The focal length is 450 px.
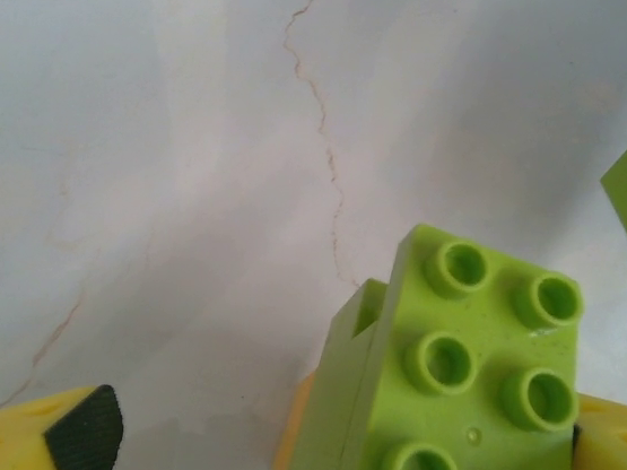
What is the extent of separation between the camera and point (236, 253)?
7.16 inches

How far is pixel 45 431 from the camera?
0.226ft

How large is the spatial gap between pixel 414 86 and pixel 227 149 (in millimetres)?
109

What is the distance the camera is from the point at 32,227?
0.17 meters

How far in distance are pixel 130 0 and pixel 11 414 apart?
22.1cm

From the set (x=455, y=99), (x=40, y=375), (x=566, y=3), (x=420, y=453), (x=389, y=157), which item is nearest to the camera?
(x=420, y=453)

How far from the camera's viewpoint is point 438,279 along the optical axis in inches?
2.88

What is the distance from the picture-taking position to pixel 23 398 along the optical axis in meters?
0.14

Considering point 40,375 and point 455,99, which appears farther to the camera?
point 455,99

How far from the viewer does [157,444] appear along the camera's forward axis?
147 mm

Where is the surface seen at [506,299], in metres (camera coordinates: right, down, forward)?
(0.033, 0.011, 0.076)

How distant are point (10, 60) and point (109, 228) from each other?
0.325ft

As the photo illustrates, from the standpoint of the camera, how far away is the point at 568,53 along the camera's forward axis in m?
0.28

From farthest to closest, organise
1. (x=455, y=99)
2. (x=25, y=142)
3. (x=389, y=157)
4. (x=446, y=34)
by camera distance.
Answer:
(x=446, y=34)
(x=455, y=99)
(x=389, y=157)
(x=25, y=142)

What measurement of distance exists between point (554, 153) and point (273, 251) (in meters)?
0.16

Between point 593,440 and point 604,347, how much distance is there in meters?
0.16

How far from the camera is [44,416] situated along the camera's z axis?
0.248 feet

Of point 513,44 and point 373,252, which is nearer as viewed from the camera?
point 373,252

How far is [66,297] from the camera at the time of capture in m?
0.16

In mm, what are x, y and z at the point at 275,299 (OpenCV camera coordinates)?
(-15, 26, 177)

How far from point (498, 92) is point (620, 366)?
153 millimetres

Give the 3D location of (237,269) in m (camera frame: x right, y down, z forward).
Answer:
(-0.031, 0.014, 0.179)

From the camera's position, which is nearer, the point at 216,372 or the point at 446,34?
the point at 216,372
